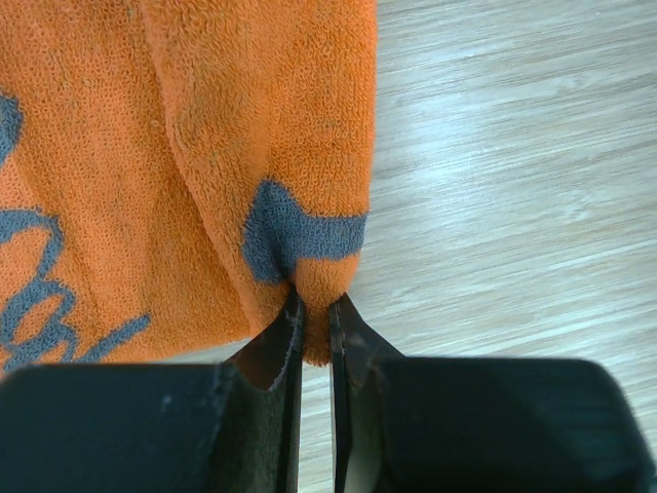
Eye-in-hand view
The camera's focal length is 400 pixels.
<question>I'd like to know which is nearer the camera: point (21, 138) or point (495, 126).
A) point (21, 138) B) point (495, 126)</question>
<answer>A) point (21, 138)</answer>
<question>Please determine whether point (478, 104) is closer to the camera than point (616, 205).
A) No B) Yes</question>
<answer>B) Yes</answer>
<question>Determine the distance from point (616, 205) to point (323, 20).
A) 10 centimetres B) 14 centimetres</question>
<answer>B) 14 centimetres</answer>
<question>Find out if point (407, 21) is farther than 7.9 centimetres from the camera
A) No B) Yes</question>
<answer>B) Yes</answer>
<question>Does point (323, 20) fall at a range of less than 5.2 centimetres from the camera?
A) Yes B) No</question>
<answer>B) No</answer>
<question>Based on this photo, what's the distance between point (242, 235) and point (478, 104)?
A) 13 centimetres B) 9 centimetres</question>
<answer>B) 9 centimetres</answer>
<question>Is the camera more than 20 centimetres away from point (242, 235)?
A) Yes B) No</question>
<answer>B) No</answer>
